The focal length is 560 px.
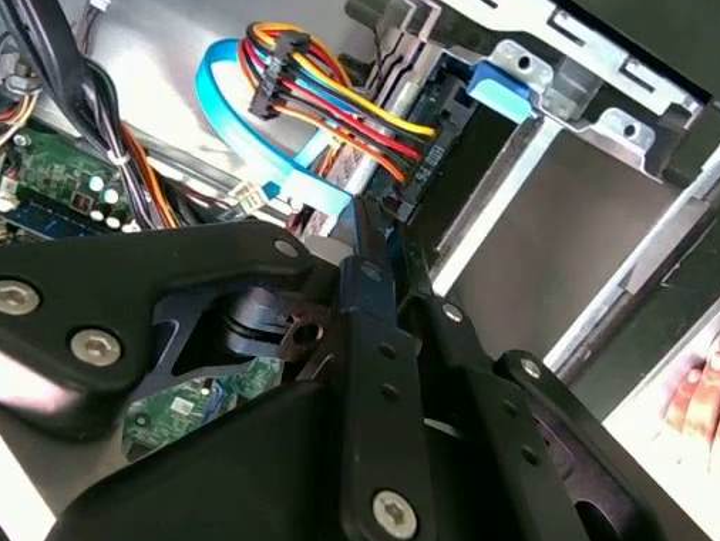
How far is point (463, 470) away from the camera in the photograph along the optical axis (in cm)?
8.5

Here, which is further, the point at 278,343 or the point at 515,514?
the point at 278,343

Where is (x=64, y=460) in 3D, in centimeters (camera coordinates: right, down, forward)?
(-3.5, 2.2, 6.4)

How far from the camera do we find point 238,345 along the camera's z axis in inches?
4.27

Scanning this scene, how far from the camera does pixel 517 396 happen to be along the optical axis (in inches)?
3.89

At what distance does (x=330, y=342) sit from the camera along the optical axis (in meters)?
0.099

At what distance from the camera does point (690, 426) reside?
37.5 centimetres

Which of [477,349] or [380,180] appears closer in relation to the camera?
[477,349]

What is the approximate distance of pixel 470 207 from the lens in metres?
0.170

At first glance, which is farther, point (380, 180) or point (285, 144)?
point (285, 144)

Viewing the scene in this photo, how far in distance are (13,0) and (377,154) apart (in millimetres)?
128

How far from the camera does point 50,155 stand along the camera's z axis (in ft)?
0.956

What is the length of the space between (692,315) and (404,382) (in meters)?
0.116

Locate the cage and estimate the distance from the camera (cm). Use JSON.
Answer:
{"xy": [595, 76], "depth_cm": 15.4}

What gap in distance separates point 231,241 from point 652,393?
0.389 metres

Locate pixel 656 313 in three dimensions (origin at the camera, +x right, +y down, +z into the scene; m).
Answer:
(0.085, 0.012, 0.163)

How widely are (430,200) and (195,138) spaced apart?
0.607 ft

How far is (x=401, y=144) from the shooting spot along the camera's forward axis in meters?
0.155
